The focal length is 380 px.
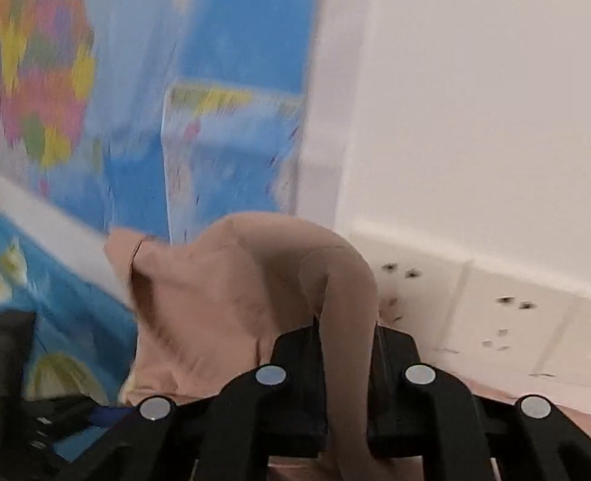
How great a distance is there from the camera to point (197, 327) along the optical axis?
16.5cm

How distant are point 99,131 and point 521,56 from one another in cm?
41.6

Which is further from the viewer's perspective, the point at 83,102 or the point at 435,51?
the point at 83,102

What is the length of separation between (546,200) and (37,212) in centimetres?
60.3

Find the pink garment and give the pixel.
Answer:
[240, 303]

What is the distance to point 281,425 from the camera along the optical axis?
0.241ft

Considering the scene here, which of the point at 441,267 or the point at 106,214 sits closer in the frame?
the point at 441,267

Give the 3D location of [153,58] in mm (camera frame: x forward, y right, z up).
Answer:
(323, -145, 175)

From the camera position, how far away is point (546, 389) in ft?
0.852

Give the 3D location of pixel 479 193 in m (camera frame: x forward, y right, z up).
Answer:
(0.237, 0.127, 0.032)

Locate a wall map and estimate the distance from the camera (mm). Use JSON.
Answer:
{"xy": [143, 16], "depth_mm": 307}

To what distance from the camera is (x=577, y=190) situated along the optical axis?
20.5 cm

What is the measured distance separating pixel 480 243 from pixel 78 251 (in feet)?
1.597

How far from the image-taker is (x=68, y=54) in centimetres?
34.7

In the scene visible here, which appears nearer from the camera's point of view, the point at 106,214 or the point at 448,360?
the point at 448,360

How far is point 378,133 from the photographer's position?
25.2cm

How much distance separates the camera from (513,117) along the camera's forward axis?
208 mm

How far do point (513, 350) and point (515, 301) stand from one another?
4.7cm

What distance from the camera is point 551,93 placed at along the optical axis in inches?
7.50
